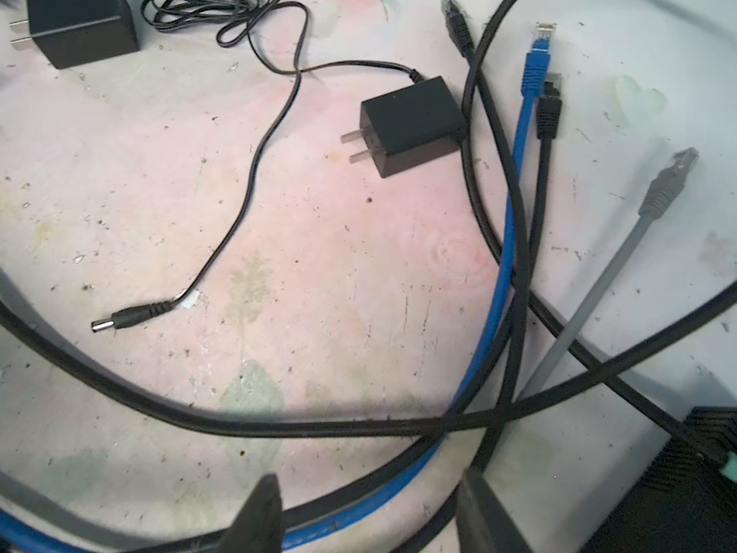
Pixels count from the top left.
In the horizontal range covered by the plug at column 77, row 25 and the power adapter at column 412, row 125, is the power adapter at the right or left end?
right
Sweeping your eyes across the image from right to left, which do you reach first, the plug or the power adapter?
the power adapter
If you rotated this photo by 180 degrees, would the power adapter be the lower of the two, compared with the plug?
no
